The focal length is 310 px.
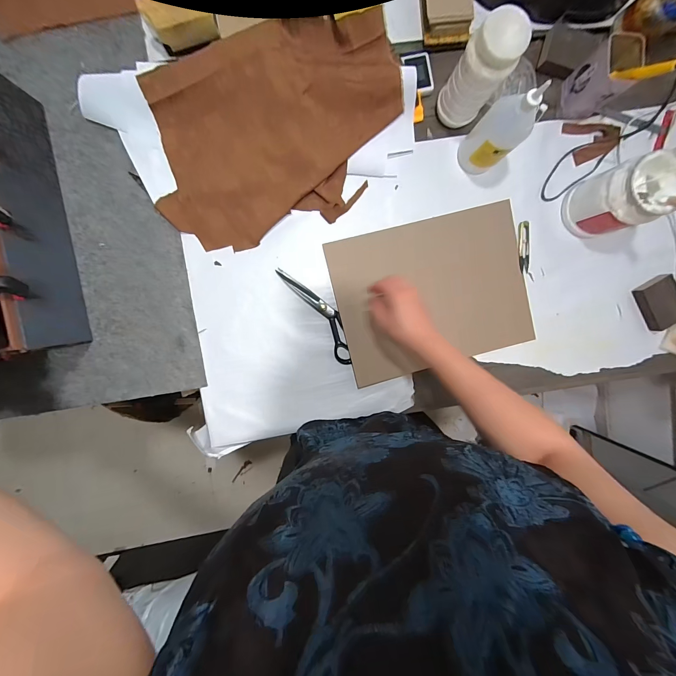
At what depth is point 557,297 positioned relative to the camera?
688 millimetres

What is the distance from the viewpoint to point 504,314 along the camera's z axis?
26.66 inches

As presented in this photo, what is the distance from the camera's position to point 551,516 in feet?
0.684

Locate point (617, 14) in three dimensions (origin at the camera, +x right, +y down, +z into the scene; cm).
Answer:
(58.3, -67.9, 63.9)

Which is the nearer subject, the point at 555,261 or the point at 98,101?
the point at 98,101

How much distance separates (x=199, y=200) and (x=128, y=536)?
165.3cm

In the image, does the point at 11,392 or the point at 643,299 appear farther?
the point at 643,299

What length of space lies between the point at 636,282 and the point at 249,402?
3.037ft

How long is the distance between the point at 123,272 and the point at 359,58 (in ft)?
2.019

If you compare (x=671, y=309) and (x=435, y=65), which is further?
(x=671, y=309)

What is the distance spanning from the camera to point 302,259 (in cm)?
63.5

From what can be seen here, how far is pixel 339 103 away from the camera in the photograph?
1.894 feet

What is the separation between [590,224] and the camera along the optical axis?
25.13 inches

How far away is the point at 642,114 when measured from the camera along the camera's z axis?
668mm

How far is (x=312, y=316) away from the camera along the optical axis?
647mm

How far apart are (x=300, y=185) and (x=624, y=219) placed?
2.021 feet

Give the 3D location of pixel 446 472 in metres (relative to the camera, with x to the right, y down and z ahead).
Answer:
(0.085, 0.107, 0.248)

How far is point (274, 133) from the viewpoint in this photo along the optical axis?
1.916ft

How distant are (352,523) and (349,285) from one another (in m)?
0.498

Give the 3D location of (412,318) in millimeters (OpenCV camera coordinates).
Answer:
(121, -32, 505)

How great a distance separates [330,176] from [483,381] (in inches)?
18.85
